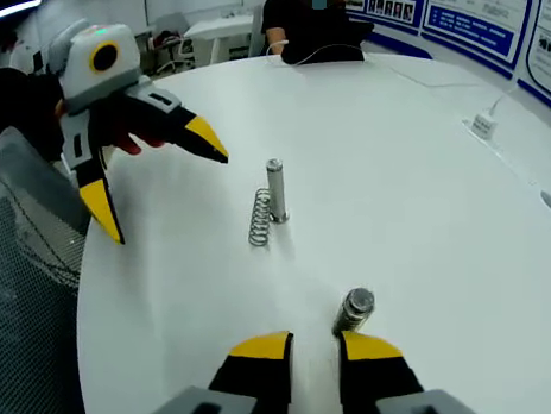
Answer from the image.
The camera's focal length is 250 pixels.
Does the gap between the lens and the spot at 373,204 exceed 440 mm? True or false?
false
Which is the far one, the spot at 416,38 or the fitted spring at 355,306?
the spot at 416,38
Which is closer: the spot at 349,305, the spot at 289,320?
the spot at 349,305
